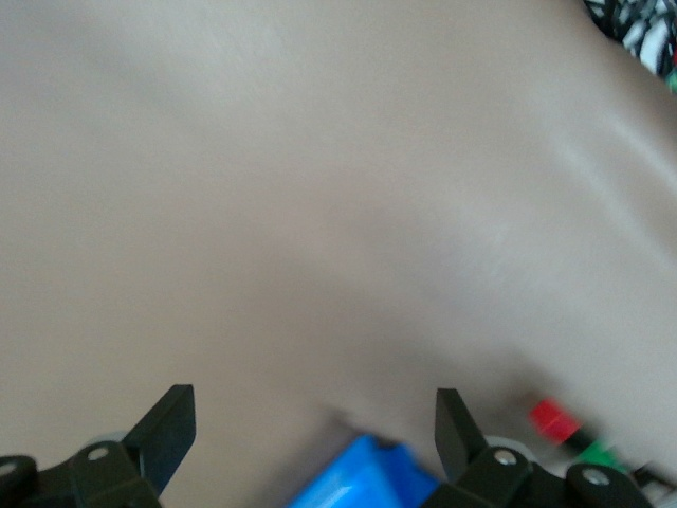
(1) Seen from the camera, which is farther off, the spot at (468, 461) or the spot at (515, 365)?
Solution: The more distant is the spot at (515, 365).
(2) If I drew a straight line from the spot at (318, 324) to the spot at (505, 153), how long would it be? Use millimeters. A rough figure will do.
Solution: Somewhere around 284 millimeters.
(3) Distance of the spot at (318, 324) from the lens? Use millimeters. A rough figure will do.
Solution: I'd say 492 millimeters.
